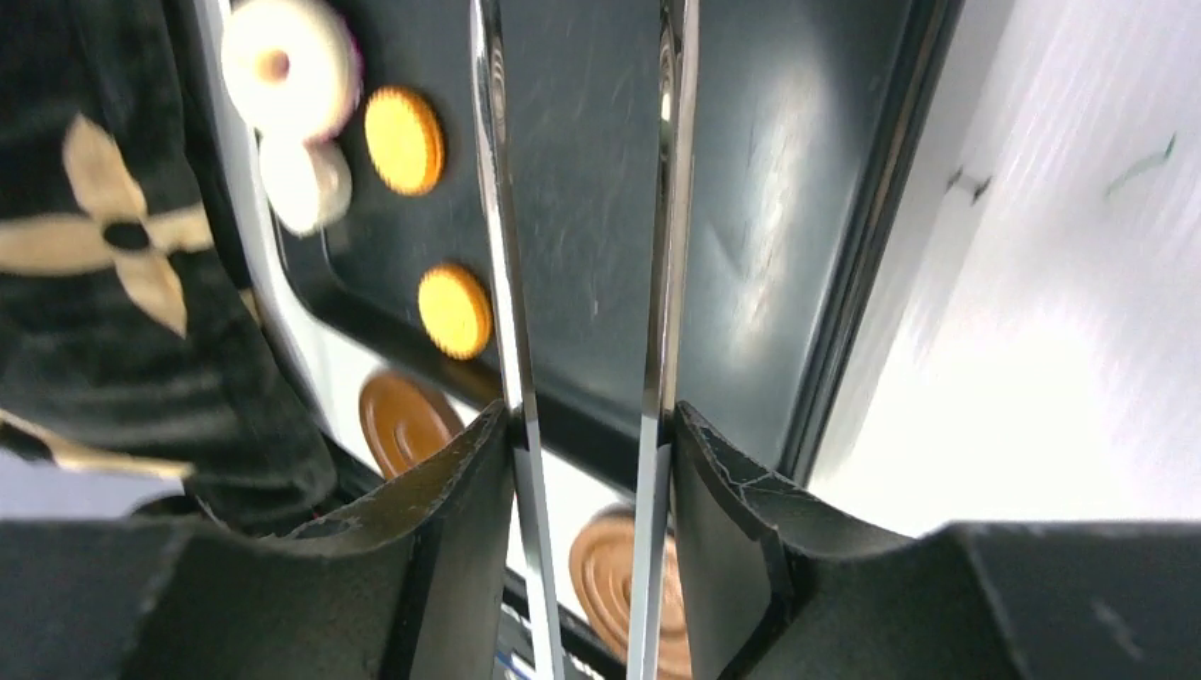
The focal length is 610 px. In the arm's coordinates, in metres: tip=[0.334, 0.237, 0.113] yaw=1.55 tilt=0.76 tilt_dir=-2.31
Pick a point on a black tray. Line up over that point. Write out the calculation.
Black tray: at (815, 64)
Going straight down, the gripper lands at: (756, 296)
Gap right in the image ≈ 0.011 m
Gap up in the image ≈ 0.078 m
Image right, in the arm's axes = (cos(yaw), sin(yaw)) = (cos(1.55), sin(1.55)) = (0.021, 1.000)
Image up, in the arm's axes = (-sin(yaw), cos(yaw)) = (-1.000, 0.021)
Move = gap right · image right + gap up · image up = 0.011 · (0.021, 1.000) + 0.078 · (-1.000, 0.021) = (-0.078, 0.013) m
New position = tip + move = (0.334, 0.237) + (-0.078, 0.013) = (0.256, 0.250) m
Length of the move = √((-0.078)² + 0.013²) = 0.079 m
Already lined up (within 0.02 m)? 0.079 ≥ 0.02, so no
